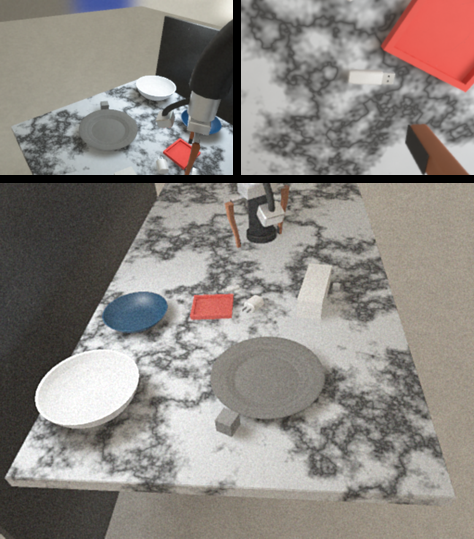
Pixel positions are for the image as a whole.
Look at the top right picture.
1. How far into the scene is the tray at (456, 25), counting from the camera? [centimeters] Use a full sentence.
The range from the camera to the tray at (456, 25) is 22.9 cm.
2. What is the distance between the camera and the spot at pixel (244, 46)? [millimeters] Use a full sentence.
Looking through the camera, the spot at pixel (244, 46) is about 205 mm away.
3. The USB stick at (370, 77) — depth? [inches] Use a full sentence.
The z-distance from the camera to the USB stick at (370, 77) is 9.2 in.
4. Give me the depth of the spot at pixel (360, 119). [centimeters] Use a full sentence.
The spot at pixel (360, 119) has a depth from the camera of 26.7 cm.
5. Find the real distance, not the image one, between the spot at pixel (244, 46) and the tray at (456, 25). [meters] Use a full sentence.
The real-world distance between the spot at pixel (244, 46) and the tray at (456, 25) is approximately 0.190 m.
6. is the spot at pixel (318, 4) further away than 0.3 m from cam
no
